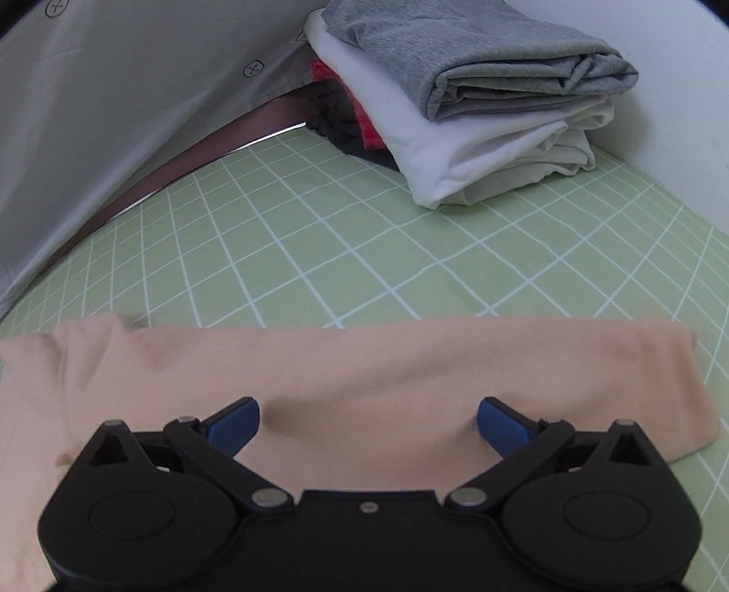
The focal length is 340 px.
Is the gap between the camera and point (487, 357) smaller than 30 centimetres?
Yes.
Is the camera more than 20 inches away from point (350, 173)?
No.
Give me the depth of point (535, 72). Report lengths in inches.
~7.0 inches.
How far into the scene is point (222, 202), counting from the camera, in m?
~0.296 metres.
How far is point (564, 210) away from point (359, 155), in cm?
~20.5 centimetres.
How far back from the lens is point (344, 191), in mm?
~280 millimetres.
